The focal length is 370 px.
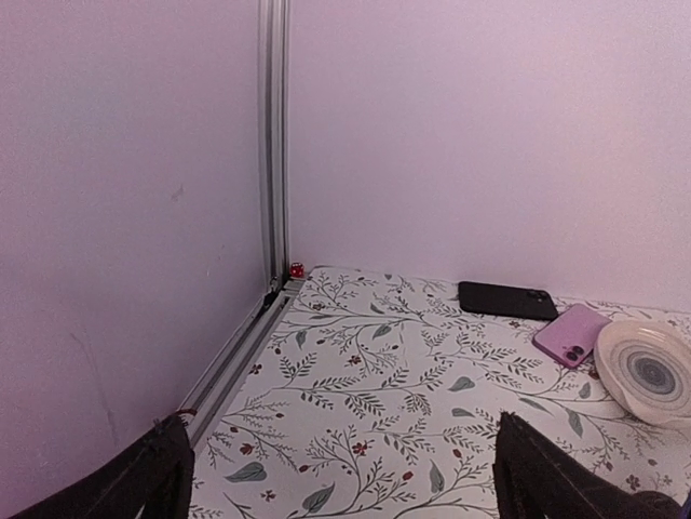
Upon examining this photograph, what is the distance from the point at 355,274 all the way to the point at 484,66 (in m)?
0.346

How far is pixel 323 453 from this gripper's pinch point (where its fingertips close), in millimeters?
220

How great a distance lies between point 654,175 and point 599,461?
15.74 inches

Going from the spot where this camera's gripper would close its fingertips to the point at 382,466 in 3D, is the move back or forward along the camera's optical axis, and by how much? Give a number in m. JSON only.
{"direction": "forward", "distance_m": 0.175}

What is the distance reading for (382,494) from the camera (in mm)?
245

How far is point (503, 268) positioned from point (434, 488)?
1.154 feet

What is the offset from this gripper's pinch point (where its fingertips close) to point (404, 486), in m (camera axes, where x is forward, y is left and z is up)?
(0.158, -0.049, -0.133)

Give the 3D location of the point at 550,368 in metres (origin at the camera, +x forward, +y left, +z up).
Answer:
(0.367, -0.241, -0.132)

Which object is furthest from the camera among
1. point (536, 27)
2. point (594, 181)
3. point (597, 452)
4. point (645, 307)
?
point (645, 307)

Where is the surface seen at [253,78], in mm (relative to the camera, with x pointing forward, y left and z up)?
(430, 115, 227)

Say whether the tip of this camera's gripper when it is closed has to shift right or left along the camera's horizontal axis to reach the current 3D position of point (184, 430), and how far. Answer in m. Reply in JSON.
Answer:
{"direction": "left", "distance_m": 0.045}

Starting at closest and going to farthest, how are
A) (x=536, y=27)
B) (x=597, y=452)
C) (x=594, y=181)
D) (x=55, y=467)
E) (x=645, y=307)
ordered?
(x=55, y=467) < (x=597, y=452) < (x=536, y=27) < (x=594, y=181) < (x=645, y=307)

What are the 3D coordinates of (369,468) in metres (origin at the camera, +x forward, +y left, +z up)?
(0.267, -0.023, -0.176)

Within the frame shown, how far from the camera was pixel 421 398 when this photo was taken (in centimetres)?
33.8

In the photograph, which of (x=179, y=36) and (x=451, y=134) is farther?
(x=451, y=134)

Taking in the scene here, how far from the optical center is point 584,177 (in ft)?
1.399

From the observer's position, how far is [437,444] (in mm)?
287

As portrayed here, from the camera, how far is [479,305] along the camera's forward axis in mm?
473

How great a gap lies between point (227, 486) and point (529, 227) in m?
0.481

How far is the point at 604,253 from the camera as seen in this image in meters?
0.460

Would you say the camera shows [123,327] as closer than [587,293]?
Yes

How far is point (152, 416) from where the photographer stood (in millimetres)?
313

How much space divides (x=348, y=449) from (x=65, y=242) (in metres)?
0.274

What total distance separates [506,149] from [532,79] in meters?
0.102

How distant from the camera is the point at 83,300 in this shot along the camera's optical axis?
226mm

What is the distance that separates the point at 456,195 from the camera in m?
0.483

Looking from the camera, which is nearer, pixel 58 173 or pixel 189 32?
pixel 58 173
